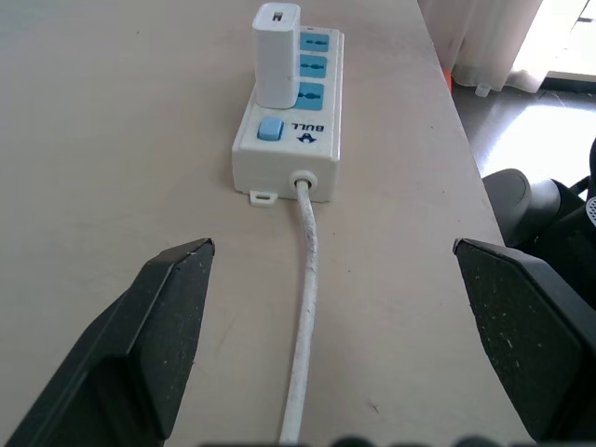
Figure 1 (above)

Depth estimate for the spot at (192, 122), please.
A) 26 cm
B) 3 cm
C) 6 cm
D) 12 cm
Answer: A
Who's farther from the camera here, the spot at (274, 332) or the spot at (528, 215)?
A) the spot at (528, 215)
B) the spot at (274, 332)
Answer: A
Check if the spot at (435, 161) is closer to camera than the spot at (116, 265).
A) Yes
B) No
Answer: B
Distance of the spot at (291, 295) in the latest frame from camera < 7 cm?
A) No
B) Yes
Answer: A
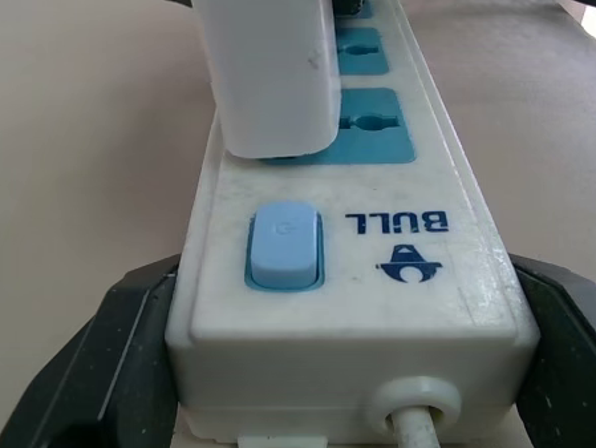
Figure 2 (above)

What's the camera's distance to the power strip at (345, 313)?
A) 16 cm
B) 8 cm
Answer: B
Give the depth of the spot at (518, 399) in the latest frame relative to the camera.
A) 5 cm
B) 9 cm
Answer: B
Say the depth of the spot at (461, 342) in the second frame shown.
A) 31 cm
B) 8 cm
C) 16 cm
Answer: B
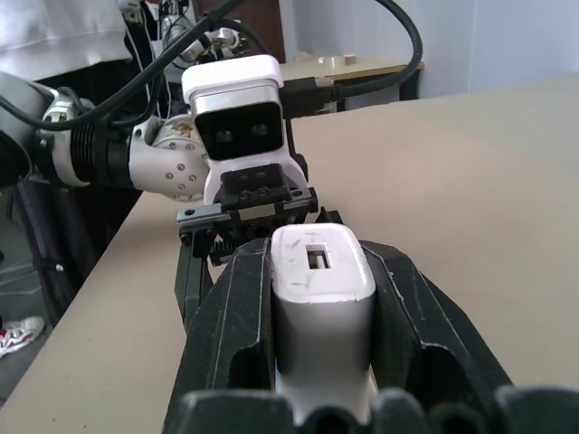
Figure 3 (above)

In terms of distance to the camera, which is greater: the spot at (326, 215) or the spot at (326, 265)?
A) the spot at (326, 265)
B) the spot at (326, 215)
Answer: B
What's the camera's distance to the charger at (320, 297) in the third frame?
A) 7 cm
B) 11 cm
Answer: A
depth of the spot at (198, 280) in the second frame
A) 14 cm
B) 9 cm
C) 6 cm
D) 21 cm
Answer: B
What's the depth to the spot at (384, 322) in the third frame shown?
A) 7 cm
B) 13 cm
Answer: A
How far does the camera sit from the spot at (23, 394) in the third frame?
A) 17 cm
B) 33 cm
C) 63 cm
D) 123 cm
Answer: A
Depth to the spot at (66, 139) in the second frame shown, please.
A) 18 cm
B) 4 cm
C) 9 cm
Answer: A
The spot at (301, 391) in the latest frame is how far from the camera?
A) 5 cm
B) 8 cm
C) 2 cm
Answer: B
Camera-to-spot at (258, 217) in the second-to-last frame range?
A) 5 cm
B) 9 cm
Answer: B
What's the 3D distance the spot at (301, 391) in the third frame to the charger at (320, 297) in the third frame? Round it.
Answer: 3 cm
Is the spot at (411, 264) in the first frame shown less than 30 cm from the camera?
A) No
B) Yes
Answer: B
